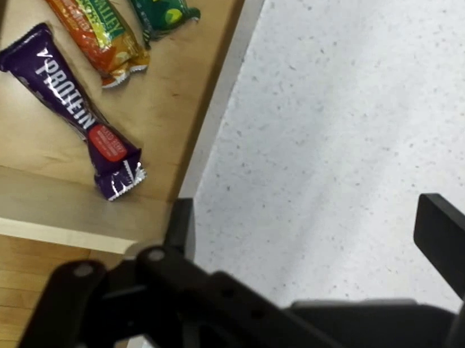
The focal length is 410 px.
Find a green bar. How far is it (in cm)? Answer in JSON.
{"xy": [156, 0], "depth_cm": 31.7}
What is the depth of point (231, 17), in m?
0.360
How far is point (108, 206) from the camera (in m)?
0.353
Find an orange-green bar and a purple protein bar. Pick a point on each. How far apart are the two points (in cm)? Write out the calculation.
Orange-green bar: at (88, 24), depth ~ 31.2 cm
Purple protein bar: at (60, 88), depth ~ 32.1 cm
Difference across the image ~ 5.3 cm
Depth difference = 32.1 - 31.2 = 0.9 cm
Distance = sqrt(difference across the image**2 + depth difference**2) = sqrt(5.3**2 + 0.9**2) = 5.4 cm
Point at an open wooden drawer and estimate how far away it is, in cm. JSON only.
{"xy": [15, 215], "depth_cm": 28.9}
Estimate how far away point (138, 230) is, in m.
0.328
